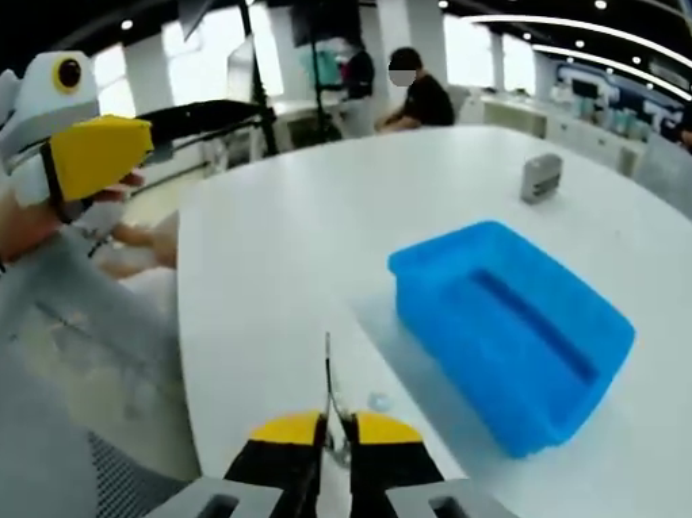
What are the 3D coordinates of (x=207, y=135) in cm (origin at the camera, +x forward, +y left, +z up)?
(62.9, 35.0, 32.2)

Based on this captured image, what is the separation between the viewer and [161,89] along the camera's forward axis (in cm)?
277.6

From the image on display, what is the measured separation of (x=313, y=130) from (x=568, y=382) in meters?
2.634

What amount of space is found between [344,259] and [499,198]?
0.921 feet

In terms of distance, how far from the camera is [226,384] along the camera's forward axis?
184 mm

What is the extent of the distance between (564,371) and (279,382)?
0.702 ft

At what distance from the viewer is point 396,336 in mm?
213

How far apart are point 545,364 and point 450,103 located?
2079 mm

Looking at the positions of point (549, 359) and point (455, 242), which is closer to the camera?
point (549, 359)

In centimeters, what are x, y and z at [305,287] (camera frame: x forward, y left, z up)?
(26.8, 3.8, -2.7)

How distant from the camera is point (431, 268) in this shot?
226 mm

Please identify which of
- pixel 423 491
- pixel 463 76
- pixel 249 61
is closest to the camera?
pixel 423 491

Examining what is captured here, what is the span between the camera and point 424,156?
0.596m

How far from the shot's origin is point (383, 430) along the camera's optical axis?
8.2 centimetres

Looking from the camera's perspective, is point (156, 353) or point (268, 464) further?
point (156, 353)

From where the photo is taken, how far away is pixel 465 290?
24.1 cm

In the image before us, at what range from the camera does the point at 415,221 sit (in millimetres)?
354

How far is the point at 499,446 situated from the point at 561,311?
119 mm

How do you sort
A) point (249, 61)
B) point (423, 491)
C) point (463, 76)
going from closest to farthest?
point (423, 491)
point (249, 61)
point (463, 76)

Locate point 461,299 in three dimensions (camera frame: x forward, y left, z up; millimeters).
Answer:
(233, -100, -34)

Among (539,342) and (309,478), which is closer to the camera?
(309,478)

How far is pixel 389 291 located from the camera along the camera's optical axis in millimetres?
254

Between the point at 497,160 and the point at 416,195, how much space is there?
1.050 feet
